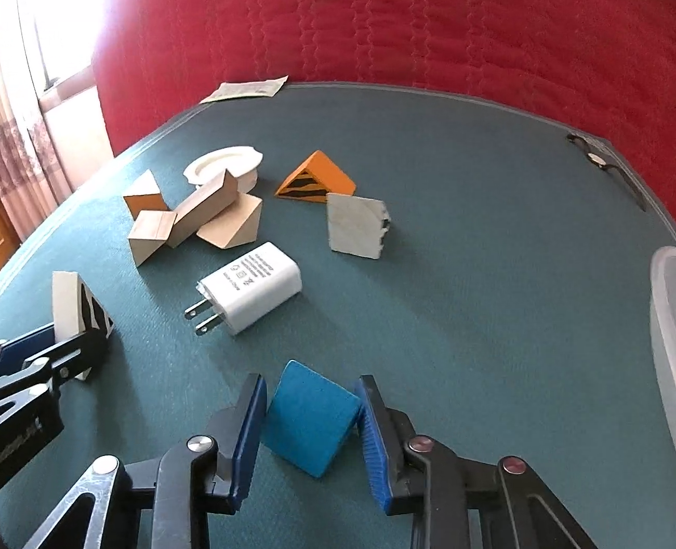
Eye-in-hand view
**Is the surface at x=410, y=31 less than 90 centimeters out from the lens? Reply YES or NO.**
YES.

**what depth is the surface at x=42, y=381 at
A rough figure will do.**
About 8 centimeters.

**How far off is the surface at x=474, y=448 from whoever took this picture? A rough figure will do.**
About 11 centimeters.

